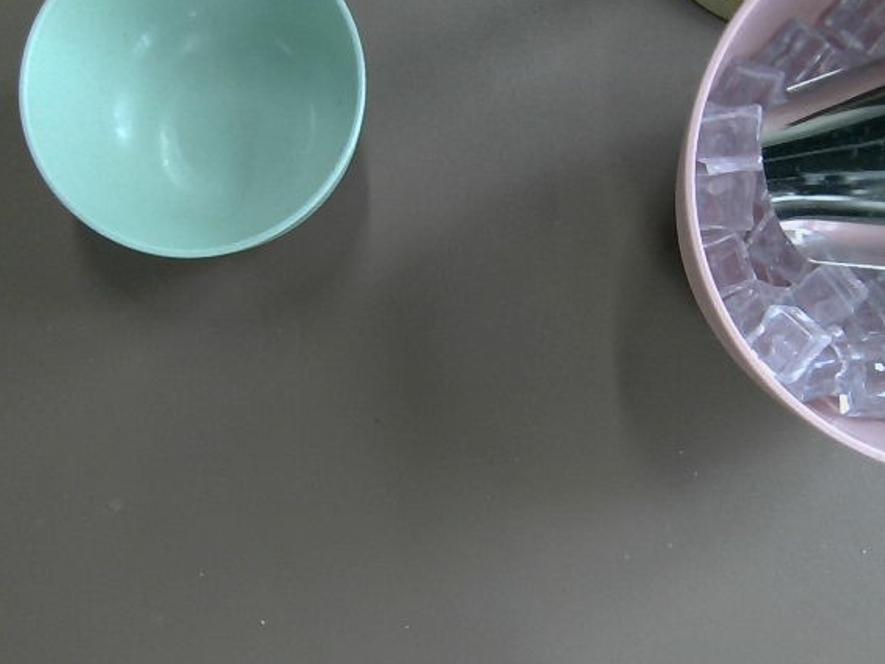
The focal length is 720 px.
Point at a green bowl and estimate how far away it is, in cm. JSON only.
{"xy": [195, 86], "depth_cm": 32.6}
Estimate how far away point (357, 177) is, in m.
0.337
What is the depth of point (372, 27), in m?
0.340
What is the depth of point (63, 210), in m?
0.334
